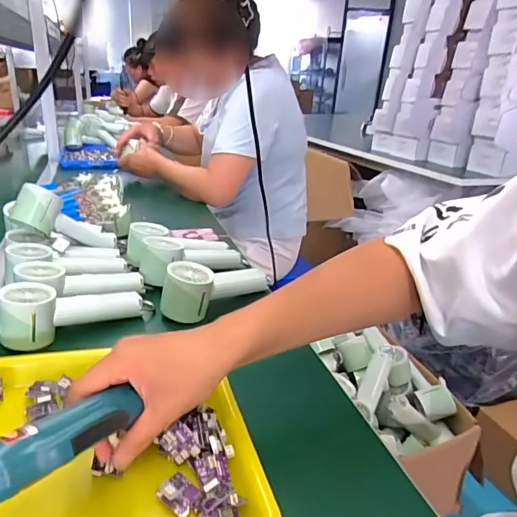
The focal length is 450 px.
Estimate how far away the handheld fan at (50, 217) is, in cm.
75.2
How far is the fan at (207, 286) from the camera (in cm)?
63.8
